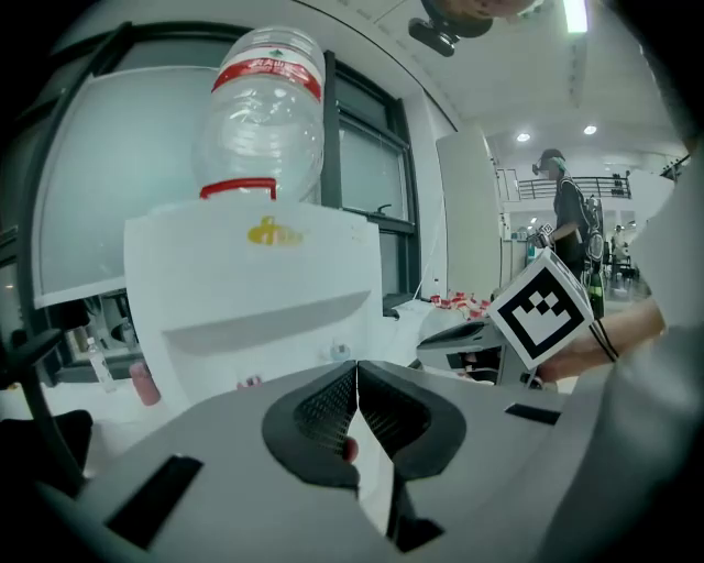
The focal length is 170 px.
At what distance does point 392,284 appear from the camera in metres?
1.66

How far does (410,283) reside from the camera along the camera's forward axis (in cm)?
153.0

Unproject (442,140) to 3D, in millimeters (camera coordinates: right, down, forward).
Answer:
(766, -1212, 1083)

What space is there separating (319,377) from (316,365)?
0.16m

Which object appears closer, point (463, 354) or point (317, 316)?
point (463, 354)

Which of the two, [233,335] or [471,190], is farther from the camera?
[471,190]

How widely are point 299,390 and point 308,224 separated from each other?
149mm

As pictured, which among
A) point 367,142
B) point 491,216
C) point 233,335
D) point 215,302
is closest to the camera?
point 215,302

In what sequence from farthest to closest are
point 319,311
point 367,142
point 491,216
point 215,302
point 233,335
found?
point 367,142 → point 491,216 → point 319,311 → point 233,335 → point 215,302

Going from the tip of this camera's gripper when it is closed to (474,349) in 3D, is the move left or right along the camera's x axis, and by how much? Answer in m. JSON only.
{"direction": "right", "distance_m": 0.106}

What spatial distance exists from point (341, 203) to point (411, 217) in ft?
2.54

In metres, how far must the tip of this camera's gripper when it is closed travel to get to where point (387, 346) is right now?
0.79

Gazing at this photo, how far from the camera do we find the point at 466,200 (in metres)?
1.06

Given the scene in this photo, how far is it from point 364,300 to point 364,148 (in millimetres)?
1327

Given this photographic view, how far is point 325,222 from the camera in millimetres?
178

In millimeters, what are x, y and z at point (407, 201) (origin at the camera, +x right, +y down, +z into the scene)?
(482, -708, 1382)

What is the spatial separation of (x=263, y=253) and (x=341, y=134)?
4.127ft

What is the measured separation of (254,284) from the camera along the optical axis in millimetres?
137

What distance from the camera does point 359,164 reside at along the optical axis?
3.453 ft

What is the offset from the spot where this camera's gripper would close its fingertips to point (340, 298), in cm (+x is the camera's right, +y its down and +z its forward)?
(-2.5, -3.1, 9.1)

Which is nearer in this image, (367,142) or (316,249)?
(316,249)

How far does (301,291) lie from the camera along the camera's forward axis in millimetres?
167

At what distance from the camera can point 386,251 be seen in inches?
62.18

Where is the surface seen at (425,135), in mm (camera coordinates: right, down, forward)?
(654, -1333, 1177)

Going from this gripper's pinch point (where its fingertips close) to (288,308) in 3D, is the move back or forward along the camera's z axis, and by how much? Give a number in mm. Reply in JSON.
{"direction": "forward", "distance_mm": 50}

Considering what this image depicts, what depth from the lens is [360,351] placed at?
0.25 metres

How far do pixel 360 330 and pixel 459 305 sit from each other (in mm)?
815
